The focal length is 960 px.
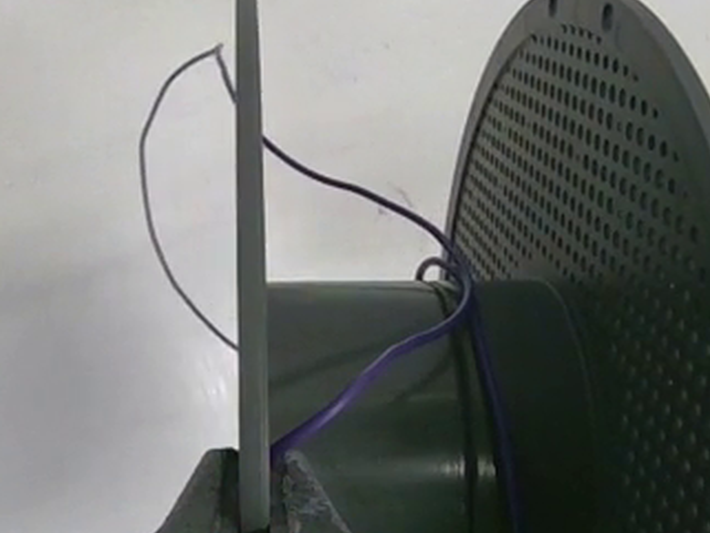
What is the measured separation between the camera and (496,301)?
0.194 meters

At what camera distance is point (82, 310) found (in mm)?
436

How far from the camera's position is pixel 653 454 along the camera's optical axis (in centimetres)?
14.8

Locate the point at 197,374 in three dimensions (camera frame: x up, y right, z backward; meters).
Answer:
(-0.052, -0.075, -0.451)

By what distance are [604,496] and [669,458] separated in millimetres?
21

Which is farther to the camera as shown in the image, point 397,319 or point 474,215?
point 474,215

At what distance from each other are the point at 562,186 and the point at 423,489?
62 millimetres

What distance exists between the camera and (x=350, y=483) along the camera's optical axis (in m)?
0.176

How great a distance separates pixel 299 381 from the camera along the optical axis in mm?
184

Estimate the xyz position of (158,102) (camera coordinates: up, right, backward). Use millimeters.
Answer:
(79, -96, -469)

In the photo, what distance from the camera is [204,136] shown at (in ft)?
1.562

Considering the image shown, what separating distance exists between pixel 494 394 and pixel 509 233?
0.045 m

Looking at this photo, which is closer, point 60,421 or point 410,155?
point 60,421

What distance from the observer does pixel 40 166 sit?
1.449 ft

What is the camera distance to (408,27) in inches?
20.90

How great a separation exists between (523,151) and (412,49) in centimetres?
33.6

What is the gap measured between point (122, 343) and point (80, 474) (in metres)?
0.063

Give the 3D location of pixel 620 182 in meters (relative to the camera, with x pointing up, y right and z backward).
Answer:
(0.013, 0.043, -0.162)

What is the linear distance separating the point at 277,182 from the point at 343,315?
29.8 cm

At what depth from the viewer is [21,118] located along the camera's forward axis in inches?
17.42

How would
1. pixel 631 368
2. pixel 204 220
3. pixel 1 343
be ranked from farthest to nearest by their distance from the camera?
pixel 204 220
pixel 1 343
pixel 631 368

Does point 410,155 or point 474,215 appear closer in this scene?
point 474,215

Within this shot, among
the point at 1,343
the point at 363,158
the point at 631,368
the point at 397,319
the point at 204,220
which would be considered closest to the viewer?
the point at 631,368
